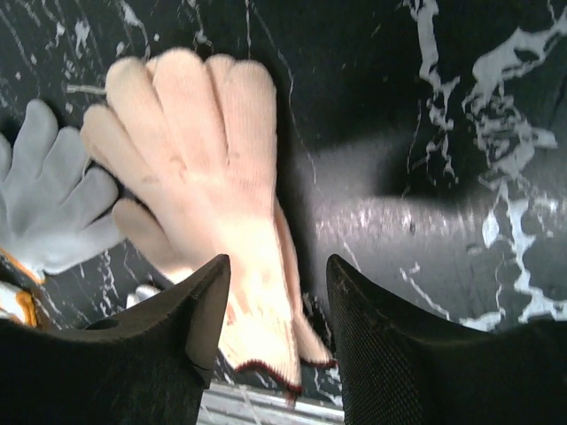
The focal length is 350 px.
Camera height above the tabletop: 15.3 centimeters
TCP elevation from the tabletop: 4.7 centimeters
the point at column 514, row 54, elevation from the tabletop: 0.0 centimeters
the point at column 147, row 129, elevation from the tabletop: 1.5 centimeters
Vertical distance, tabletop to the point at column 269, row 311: 1.8 centimeters
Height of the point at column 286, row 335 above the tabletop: 2.0 centimeters
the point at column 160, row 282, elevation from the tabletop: 0.0 centimeters
